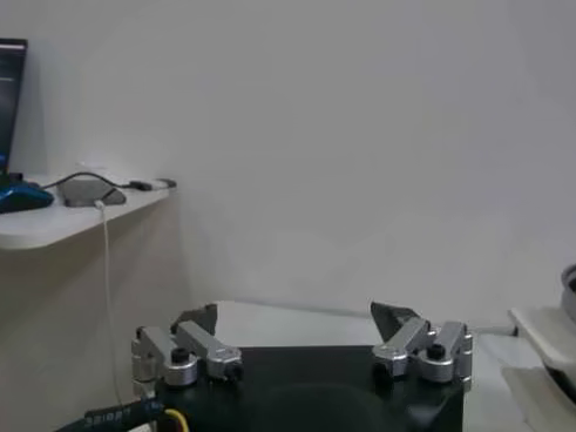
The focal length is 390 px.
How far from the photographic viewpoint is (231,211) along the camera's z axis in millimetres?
722

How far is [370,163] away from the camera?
0.664 meters

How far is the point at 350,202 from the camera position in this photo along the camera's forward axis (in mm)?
683

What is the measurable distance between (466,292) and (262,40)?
0.561 metres

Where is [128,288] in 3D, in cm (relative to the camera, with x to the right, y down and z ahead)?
(-33.5, 15.1, 79.2)

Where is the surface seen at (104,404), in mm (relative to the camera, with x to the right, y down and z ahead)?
(-422, 432, 861)

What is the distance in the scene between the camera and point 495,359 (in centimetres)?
60.8

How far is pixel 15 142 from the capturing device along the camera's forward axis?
76.8 cm

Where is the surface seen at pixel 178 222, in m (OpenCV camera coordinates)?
(-0.213, 0.013, 0.744)

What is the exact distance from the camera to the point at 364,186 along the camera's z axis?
674 millimetres

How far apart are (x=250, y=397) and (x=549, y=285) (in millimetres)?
698

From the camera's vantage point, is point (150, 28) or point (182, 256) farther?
point (182, 256)

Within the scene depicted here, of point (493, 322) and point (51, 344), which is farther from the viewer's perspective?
point (51, 344)

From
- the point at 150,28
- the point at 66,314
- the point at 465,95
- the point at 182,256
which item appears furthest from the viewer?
the point at 66,314

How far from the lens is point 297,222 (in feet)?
2.317

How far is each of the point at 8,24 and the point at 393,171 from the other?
773 millimetres

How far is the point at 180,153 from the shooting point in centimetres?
71.4

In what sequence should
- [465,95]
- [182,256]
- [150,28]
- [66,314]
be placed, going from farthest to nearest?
1. [66,314]
2. [182,256]
3. [150,28]
4. [465,95]

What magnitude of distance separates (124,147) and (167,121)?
0.103m

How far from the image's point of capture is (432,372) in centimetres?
15.3

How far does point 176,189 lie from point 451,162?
0.491 m

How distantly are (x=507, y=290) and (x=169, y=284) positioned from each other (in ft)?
2.068
